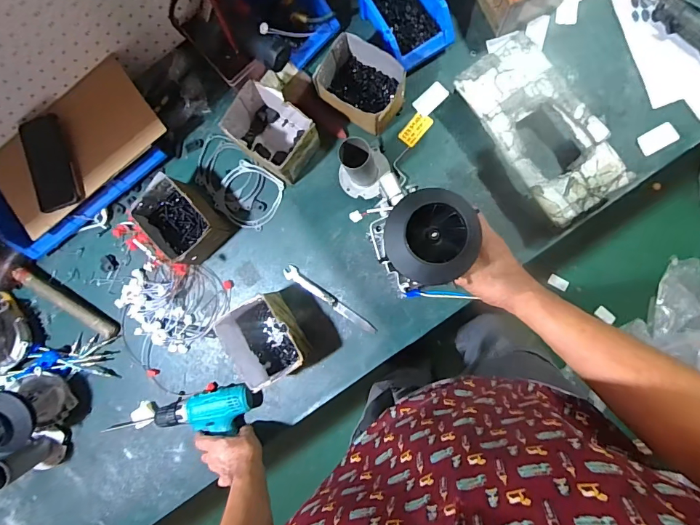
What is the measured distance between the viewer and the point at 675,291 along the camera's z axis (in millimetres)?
1373

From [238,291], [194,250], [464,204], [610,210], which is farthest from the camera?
[610,210]

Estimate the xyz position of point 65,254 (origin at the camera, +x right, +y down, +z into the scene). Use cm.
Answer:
(-58.0, -1.7, 82.2)

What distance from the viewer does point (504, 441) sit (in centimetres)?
31.2

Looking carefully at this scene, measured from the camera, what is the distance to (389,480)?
33.6cm

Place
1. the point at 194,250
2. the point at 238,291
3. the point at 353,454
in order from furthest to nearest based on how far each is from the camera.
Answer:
the point at 238,291 > the point at 194,250 > the point at 353,454

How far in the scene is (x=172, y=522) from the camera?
1.490 m

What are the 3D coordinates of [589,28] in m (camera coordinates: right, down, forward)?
(0.440, -0.430, 0.741)

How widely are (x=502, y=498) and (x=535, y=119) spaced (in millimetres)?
694

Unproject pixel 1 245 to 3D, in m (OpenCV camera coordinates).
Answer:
(-0.655, -0.032, 0.760)

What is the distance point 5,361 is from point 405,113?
2.920ft

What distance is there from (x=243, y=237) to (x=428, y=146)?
402 millimetres

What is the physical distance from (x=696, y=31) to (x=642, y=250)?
892mm

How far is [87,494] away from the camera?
31.21 inches

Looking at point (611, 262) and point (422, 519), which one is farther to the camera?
point (611, 262)

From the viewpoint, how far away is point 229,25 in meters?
0.715

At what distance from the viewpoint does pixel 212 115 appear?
2.627ft

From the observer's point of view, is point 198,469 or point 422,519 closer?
point 422,519

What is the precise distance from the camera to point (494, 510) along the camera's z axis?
0.811ft

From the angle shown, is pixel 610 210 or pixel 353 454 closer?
pixel 353 454

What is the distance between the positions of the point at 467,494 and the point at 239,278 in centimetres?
61.9

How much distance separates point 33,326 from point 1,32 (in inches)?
20.19

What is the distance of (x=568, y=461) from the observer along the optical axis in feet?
0.873
